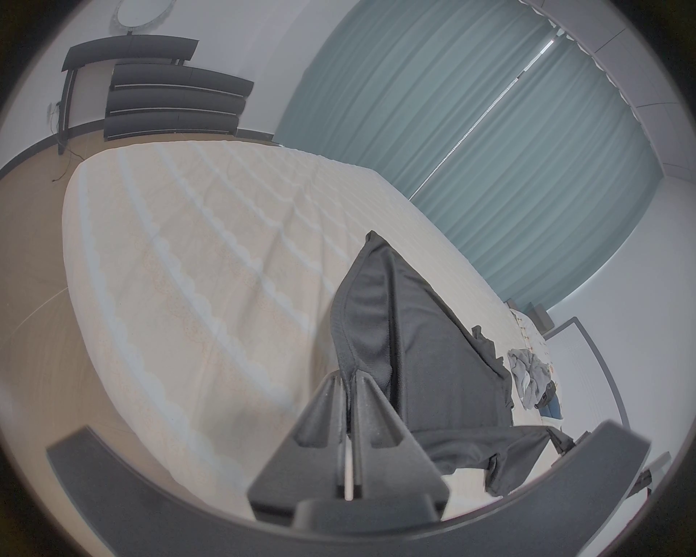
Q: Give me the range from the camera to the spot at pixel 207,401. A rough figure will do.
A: 11 centimetres
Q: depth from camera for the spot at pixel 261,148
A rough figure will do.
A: 43 centimetres
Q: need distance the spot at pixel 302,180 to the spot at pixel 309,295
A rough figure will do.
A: 33 centimetres
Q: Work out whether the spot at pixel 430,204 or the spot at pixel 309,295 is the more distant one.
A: the spot at pixel 430,204
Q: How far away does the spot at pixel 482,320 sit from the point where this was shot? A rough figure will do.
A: 57 centimetres
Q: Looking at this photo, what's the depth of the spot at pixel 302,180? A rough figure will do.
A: 42 centimetres
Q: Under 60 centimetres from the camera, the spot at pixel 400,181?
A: no
